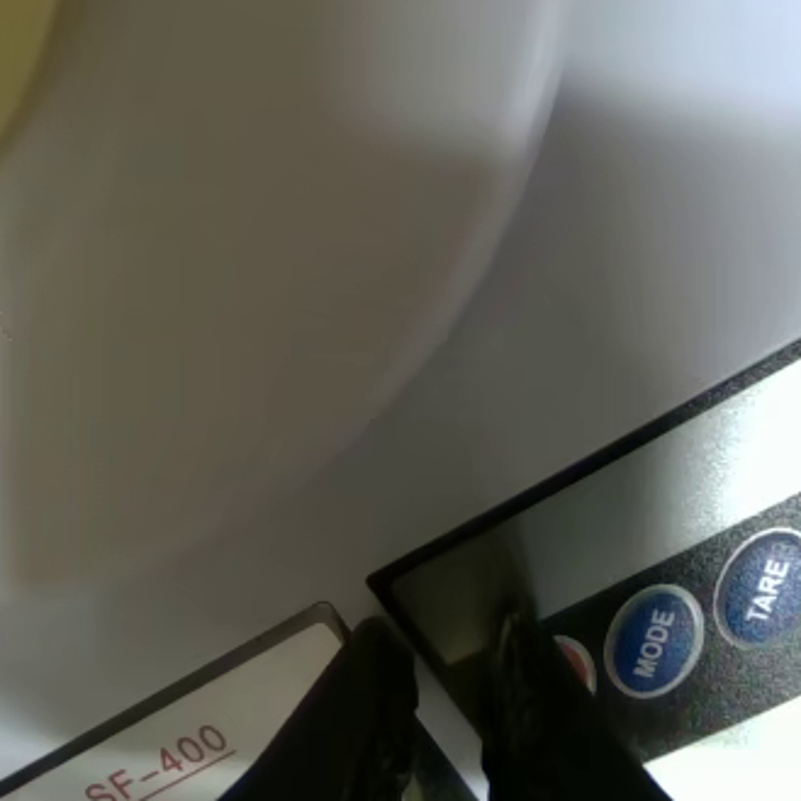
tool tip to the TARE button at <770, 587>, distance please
~0.039 m

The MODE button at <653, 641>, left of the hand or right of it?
right

